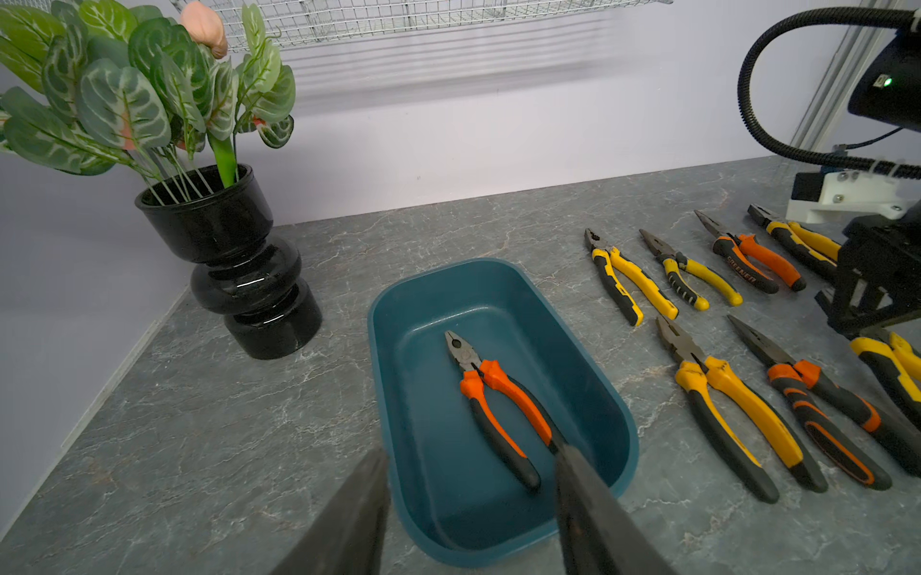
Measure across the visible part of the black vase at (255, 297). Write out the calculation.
Actual size ~ 17.4 cm
Edges: (200, 199), (287, 354)
Apparent size = sqrt((287 - 200)**2 + (354 - 199)**2) = 178 px
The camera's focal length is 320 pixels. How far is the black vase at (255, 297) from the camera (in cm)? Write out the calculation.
Distance from the camera = focal length * actual size / apparent size = 320 * 17.4 / 178 = 31.3 cm
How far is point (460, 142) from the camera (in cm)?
59.0
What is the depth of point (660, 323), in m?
0.342
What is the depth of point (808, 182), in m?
0.295
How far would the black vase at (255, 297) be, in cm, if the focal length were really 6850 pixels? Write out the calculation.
Distance from the camera = focal length * actual size / apparent size = 6850 * 17.4 / 178 = 669.6 cm
